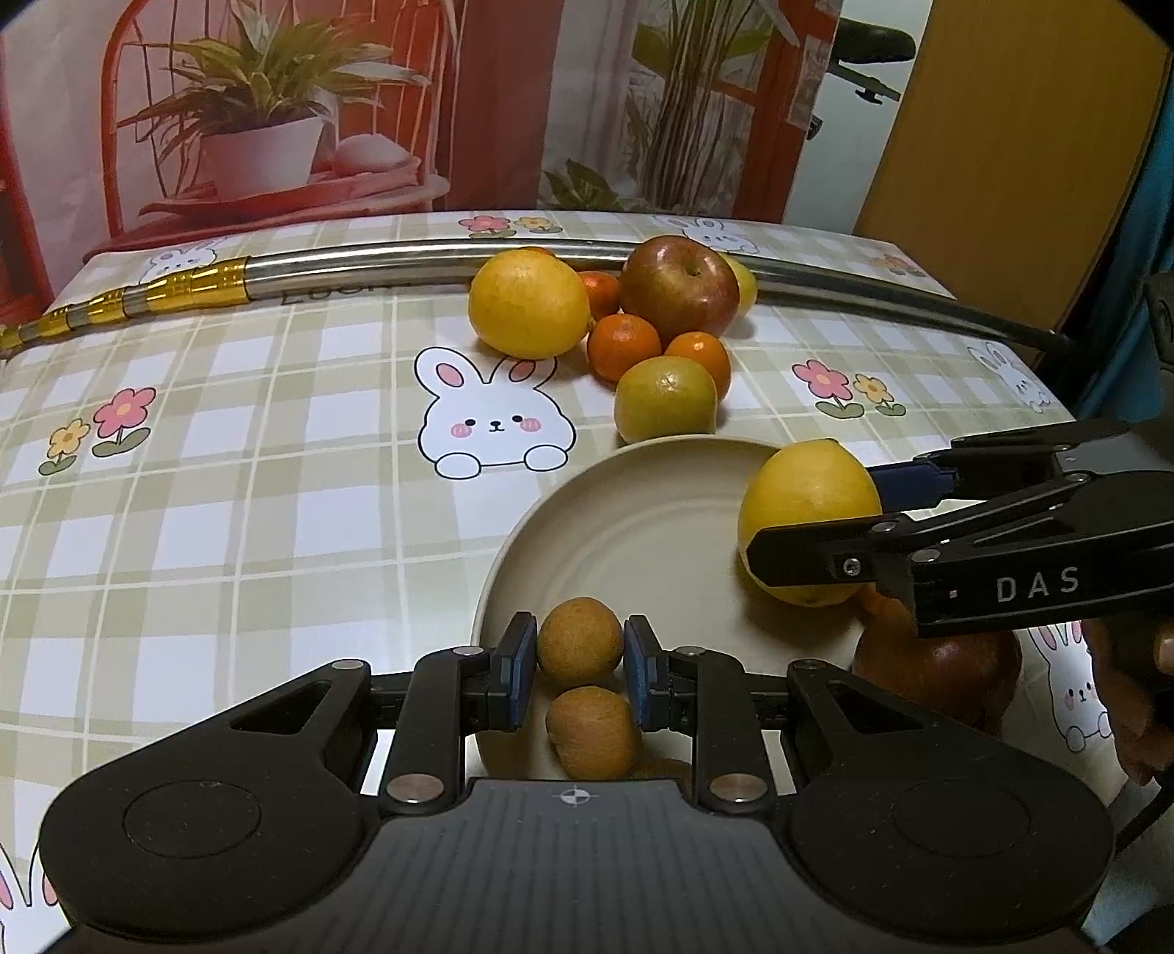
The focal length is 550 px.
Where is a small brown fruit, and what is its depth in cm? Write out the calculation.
Location: (580, 641)
Edges: (573, 599), (587, 684)
Size in the image = sqrt((587 - 573)^2 + (684 - 599)^2) = 86 px
Physical size: about 2.4 cm
Distance = focal length * physical size / size in the image = 550 * 2.4 / 86 = 15.3 cm
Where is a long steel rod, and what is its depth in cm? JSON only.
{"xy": [382, 265], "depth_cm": 30.1}
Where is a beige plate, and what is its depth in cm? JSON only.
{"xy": [639, 514], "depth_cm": 21.1}
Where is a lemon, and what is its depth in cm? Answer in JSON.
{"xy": [810, 483], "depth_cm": 17.3}
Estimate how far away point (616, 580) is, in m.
0.196
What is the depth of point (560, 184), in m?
0.612
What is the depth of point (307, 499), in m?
0.207
